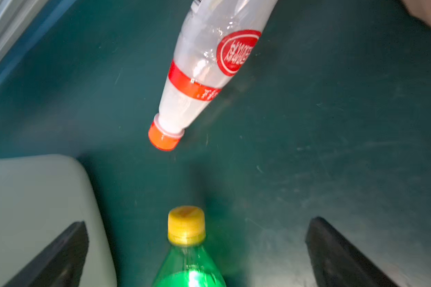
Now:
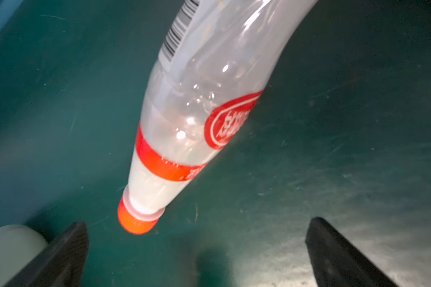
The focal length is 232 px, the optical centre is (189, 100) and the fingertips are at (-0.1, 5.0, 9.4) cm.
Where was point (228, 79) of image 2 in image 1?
[235, 16]
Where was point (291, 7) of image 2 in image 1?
out of view
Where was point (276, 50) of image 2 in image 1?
out of view
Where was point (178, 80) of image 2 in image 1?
[202, 17]
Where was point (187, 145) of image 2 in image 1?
[205, 67]
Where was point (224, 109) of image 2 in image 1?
[231, 38]
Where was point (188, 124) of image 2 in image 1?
[206, 50]
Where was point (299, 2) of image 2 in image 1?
out of view
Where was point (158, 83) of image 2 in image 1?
[189, 22]
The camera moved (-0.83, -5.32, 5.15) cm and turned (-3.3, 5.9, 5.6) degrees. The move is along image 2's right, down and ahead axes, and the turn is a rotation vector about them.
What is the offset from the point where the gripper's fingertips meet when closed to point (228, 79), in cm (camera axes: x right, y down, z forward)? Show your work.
Match in image 1: (235, 16)
Lens distortion: small, but non-square pixels can throw off triangulation
Estimated depth: about 10.3 cm
Right of the camera = (x - centre x) * depth / focal length = (228 - 189) * 10.3 / 232 = 1.7 cm
Down from the camera = (y - centre y) * depth / focal length = (79 - 100) * 10.3 / 232 = -0.9 cm
From the fingertips = (right, down, depth) - fingertips = (1.7, -0.9, 10.3) - (-0.1, 5.0, 9.4) = (1.8, -5.9, 0.9) cm
Between the fingers? no
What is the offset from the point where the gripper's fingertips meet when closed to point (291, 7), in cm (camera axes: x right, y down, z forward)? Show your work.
Match in image 1: out of view, so can't triangulate
Estimated depth: about 9.2 cm
Right of the camera: about 4.0 cm
Down from the camera: about -3.4 cm
From the fingertips = (right, down, depth) - fingertips = (4.0, -3.4, 9.2) - (-0.1, 5.0, 9.4) = (4.1, -8.4, -0.2) cm
Between the fingers? no
